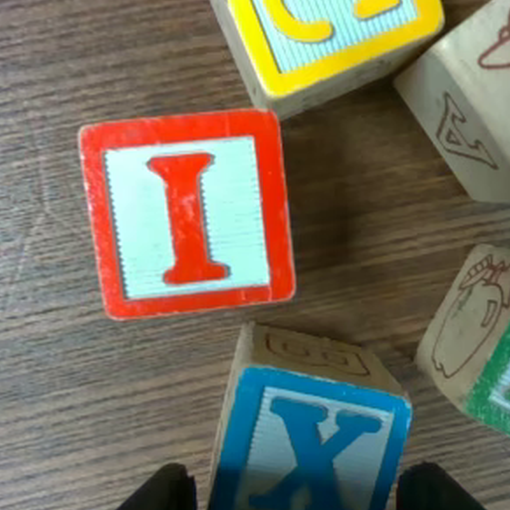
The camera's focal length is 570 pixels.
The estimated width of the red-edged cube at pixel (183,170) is 2.9 cm.
